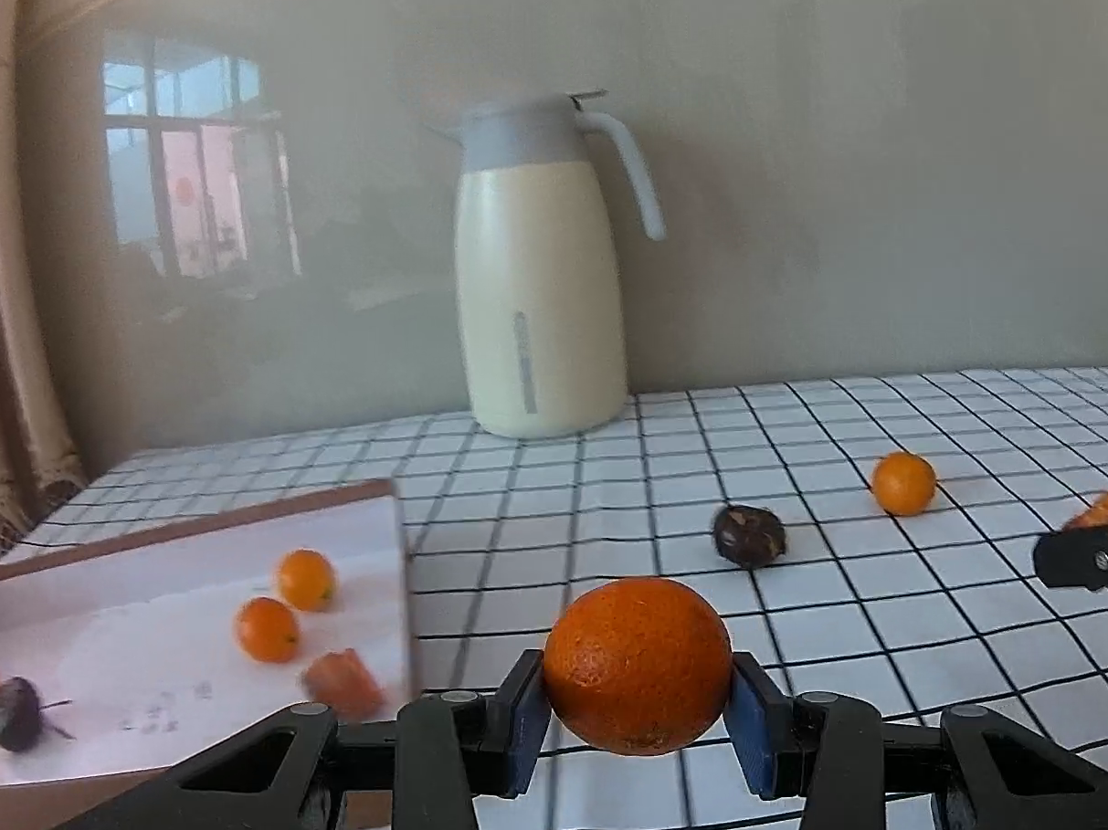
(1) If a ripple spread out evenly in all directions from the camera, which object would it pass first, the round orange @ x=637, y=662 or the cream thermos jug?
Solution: the round orange
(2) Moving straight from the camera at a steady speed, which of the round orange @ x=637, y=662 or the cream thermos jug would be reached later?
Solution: the cream thermos jug
